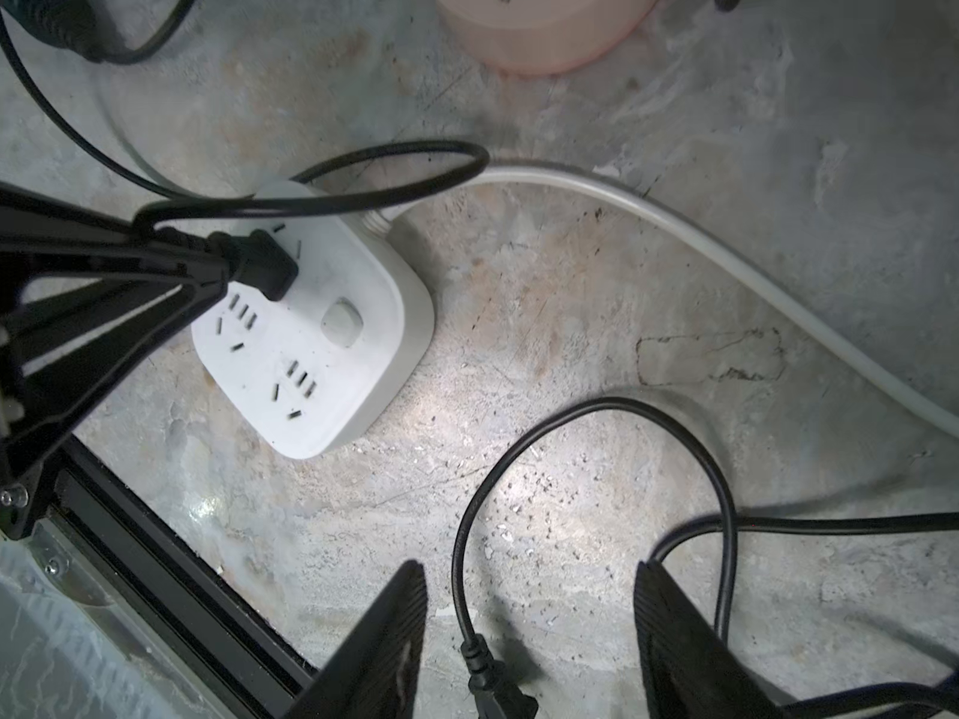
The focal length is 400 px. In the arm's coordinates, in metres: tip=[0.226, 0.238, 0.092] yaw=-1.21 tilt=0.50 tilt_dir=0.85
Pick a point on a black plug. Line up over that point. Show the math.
Black plug: at (498, 692)
Going straight down, the gripper lands at: (573, 473)
Gap right in the picture: about -0.029 m
Gap up in the picture: about -0.086 m
Picture right, in the arm's axes = (cos(yaw), sin(yaw)) = (cos(-1.21), sin(-1.21)) = (0.353, -0.936)
Picture up, in the arm's axes = (-sin(yaw), cos(yaw)) = (0.936, 0.353)
Move = gap right * picture right + gap up * picture up = -0.029 * (0.353, -0.936) + (-0.086) * (0.936, 0.353) = (-0.091, -0.003) m
Target = tip + move = (0.226, 0.238) + (-0.091, -0.003) = (0.135, 0.235) m
Length of the move = sqrt((-0.091)^2 + (-0.003)^2) = 0.091 m
Lined up before moving (within 0.02 m)? 0.091 >= 0.02, so no
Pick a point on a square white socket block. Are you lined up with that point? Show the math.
Square white socket block: at (310, 360)
Going straight down, the gripper lands at: (573, 473)
Gap right in the picture: about -0.111 m
Gap up in the picture: about 0.046 m
Picture right, in the arm's axes = (cos(yaw), sin(yaw)) = (cos(-1.21), sin(-1.21)) = (0.353, -0.936)
Picture up, in the arm's axes = (-sin(yaw), cos(yaw)) = (0.936, 0.353)
Move = gap right * picture right + gap up * picture up = -0.111 * (0.353, -0.936) + 0.046 * (0.936, 0.353) = (0.004, 0.120) m
Target = tip + move = (0.226, 0.238) + (0.004, 0.120) = (0.230, 0.358) m
Length of the move = sqrt(0.004^2 + 0.120^2) = 0.120 m
Lined up (within 0.02 m)? 0.120 >= 0.02, so no
